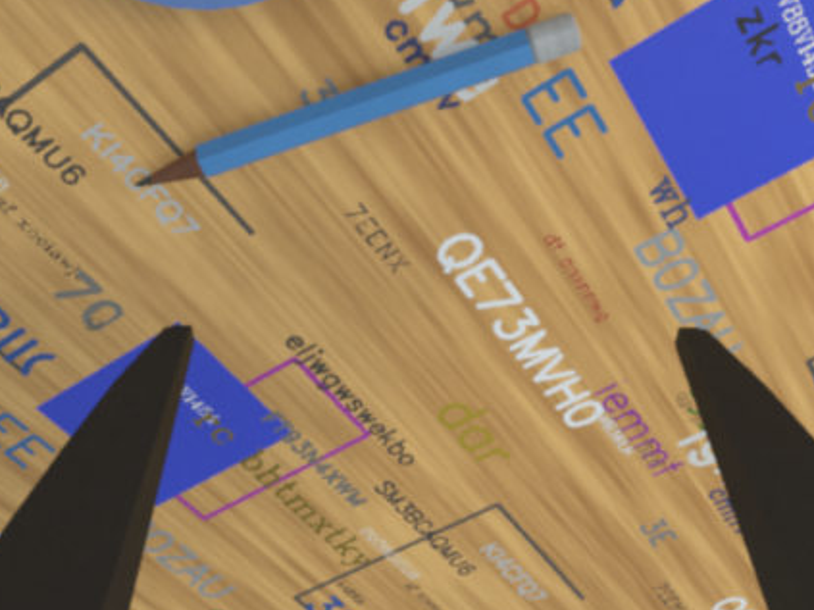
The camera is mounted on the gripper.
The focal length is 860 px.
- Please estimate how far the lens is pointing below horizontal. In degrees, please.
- 54°
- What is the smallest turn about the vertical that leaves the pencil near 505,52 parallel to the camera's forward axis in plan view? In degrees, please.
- 74°
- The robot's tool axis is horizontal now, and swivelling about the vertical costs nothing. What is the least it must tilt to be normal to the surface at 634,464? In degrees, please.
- 90°
